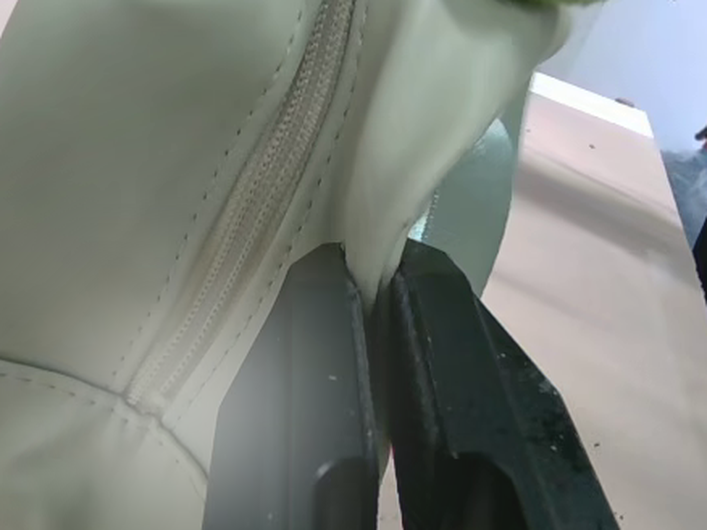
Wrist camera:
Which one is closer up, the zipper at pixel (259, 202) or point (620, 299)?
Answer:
The zipper at pixel (259, 202).
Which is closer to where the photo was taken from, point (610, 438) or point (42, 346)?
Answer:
Point (42, 346).
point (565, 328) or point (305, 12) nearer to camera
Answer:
Point (305, 12).
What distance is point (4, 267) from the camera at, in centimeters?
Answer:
10.9 cm.
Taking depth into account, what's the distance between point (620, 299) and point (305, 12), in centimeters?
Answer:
32.2 cm.
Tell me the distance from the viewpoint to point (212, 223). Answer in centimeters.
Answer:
10.4 cm.
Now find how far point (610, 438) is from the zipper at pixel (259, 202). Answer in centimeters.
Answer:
22.5 cm.
